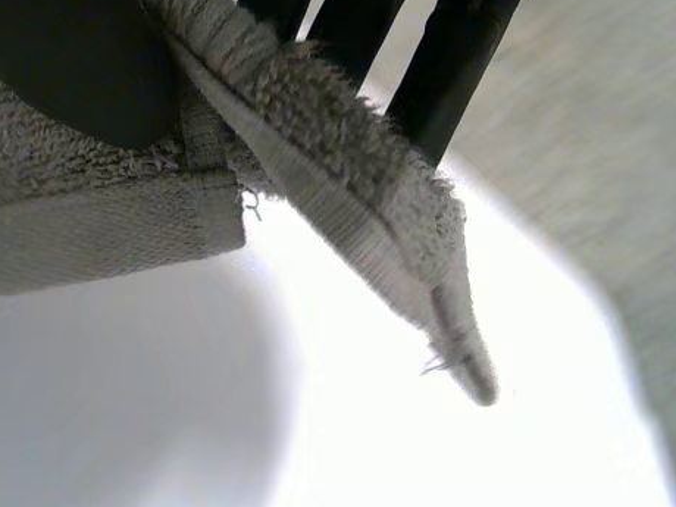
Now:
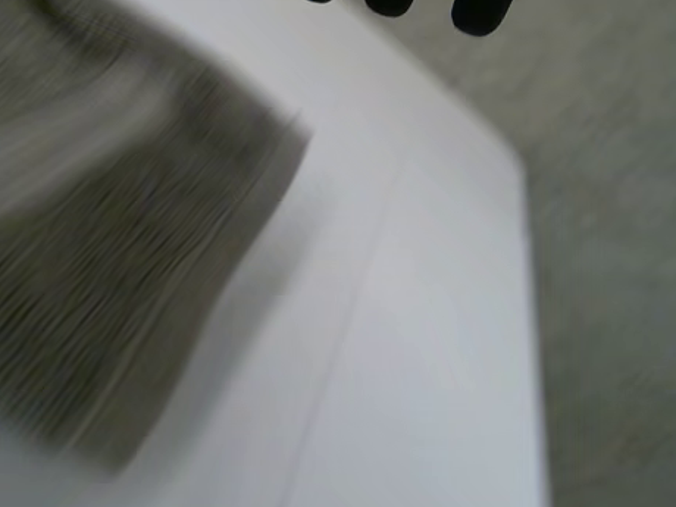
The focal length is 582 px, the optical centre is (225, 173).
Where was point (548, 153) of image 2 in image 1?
[641, 298]
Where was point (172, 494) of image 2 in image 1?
out of view
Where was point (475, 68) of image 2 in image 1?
[558, 206]
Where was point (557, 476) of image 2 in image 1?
out of view
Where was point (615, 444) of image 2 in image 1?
out of view
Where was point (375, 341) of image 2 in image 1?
out of view
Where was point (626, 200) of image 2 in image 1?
out of view
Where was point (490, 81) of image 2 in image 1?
[574, 220]
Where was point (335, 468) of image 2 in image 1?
out of view
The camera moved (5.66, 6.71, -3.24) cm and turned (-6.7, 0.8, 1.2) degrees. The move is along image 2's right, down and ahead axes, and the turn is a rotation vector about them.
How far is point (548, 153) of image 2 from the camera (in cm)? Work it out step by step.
Same point in image 1: (641, 298)
Lens distortion: small
Without the rotation = (641, 298) rotated by (6.7, -0.8, -1.2) degrees = (624, 219)
Disparity in x = 624 - 548 = 76 px
Pixels from centre = 624 - 225 = 399 px
Depth = (focal length * move right - pixels from centre * move ahead) / disparity = (582 * 5.66 - 399 * (-3.24)) / 76 = (3294.12 - (-1292.76)) / 76 = 4586.88 / 76 = 60.4 cm
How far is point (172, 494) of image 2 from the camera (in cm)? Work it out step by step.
Same point in image 1: out of view, so can't triangulate
Depth by eye: about 17.9 cm
